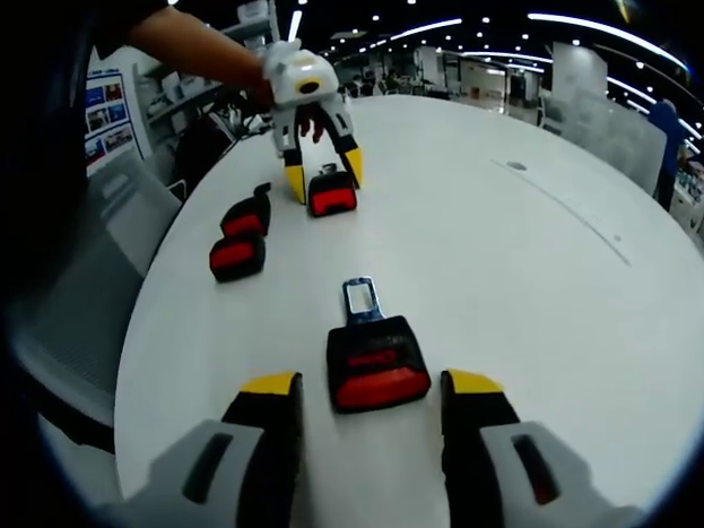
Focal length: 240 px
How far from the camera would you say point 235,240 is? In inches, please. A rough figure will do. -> 8 inches
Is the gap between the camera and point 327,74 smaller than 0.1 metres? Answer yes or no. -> no
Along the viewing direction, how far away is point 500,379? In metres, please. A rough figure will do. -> 0.11 metres
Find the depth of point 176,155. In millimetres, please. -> 1344 millimetres
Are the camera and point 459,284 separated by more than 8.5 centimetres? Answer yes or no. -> yes
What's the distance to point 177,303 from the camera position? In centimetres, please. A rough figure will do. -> 19 centimetres
